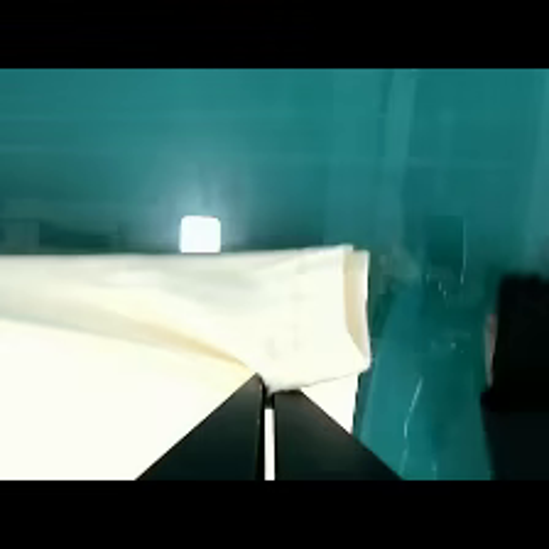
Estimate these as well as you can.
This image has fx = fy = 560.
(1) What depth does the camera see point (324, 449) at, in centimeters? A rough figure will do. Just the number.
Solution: 11
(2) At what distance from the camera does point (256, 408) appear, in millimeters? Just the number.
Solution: 139
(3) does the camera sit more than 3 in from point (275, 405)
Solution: Yes
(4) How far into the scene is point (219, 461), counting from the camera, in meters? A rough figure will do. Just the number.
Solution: 0.11
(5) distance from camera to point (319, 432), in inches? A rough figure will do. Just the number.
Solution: 5
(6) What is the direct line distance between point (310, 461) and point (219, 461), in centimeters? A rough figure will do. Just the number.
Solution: 2
